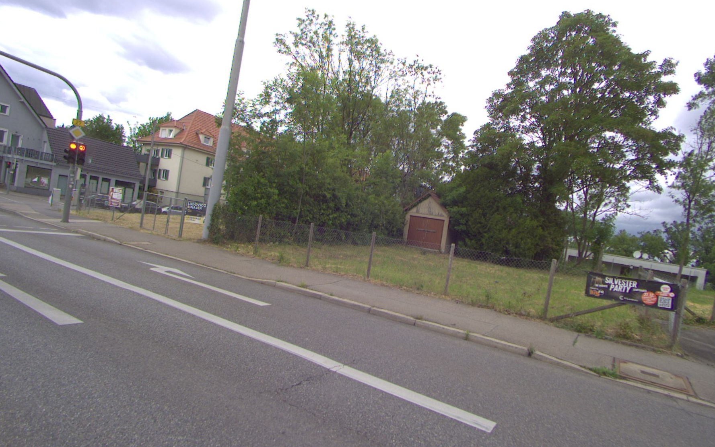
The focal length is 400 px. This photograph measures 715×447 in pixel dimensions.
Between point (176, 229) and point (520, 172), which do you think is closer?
point (176, 229)

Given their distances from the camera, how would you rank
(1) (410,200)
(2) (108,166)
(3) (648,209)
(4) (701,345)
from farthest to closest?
(2) (108,166) > (3) (648,209) > (1) (410,200) > (4) (701,345)

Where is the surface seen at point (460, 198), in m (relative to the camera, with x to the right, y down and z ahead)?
(6.54, -1.52, 24.93)

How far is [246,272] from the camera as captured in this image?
10.4 metres

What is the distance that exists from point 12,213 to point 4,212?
0.88 m

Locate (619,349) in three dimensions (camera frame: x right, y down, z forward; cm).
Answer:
(476, 220, 702)

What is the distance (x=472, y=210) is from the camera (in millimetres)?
24585

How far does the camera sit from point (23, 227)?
1391 cm

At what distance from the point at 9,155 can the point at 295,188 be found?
135 ft

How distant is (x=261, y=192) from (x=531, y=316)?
11.0 m

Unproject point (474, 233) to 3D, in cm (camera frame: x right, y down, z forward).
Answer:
(729, 64, 2443)

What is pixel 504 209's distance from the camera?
2412 centimetres

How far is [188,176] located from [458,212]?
4298 centimetres

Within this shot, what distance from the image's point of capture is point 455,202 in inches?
1010

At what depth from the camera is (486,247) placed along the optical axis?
79.4ft

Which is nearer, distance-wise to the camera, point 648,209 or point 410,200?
point 410,200

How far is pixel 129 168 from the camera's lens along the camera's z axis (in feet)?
164

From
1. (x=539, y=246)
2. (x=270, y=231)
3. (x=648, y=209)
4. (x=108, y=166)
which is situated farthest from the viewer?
(x=108, y=166)

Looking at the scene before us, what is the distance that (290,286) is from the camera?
29.4ft

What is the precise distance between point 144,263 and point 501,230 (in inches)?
776

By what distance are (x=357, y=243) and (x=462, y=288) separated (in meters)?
10.5

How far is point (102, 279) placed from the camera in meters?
7.41

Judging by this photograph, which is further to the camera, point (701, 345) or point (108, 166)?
point (108, 166)
